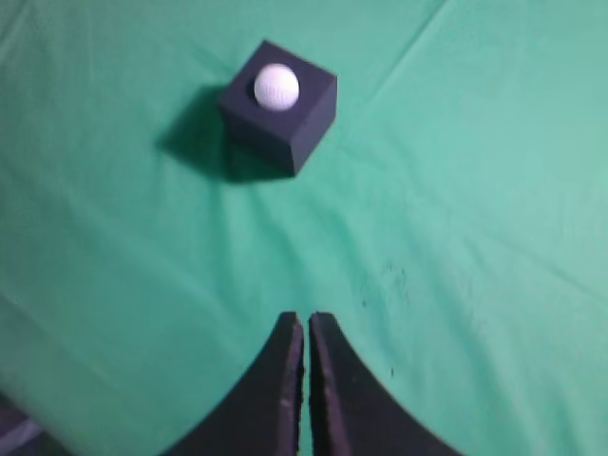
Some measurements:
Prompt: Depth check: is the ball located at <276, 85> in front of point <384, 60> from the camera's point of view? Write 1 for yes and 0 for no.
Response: 1

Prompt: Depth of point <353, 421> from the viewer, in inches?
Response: About 2.8 inches.

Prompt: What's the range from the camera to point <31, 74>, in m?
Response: Depth: 0.535 meters.

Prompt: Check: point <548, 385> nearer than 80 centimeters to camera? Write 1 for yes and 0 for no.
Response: 1

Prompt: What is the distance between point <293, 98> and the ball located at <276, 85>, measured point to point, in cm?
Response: It's about 1.8 centimeters.

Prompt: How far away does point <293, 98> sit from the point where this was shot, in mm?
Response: Point <293, 98> sits about 420 millimeters away.

